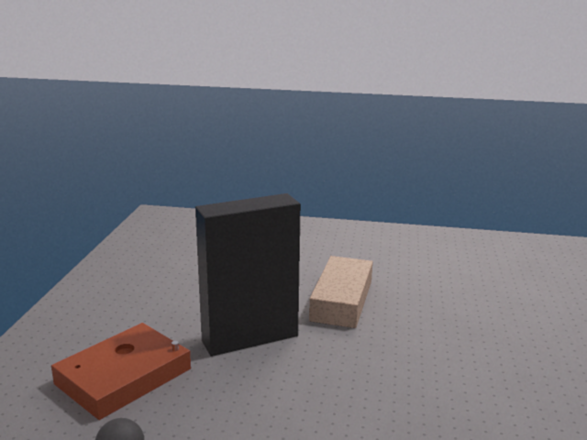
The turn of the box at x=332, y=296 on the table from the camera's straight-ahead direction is 15 deg.
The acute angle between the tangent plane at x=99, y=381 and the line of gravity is 90 deg.
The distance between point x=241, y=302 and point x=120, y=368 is 135 millimetres.
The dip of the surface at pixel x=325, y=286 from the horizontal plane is 0 deg.
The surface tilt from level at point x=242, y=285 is 90 deg.
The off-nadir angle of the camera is 68 deg.
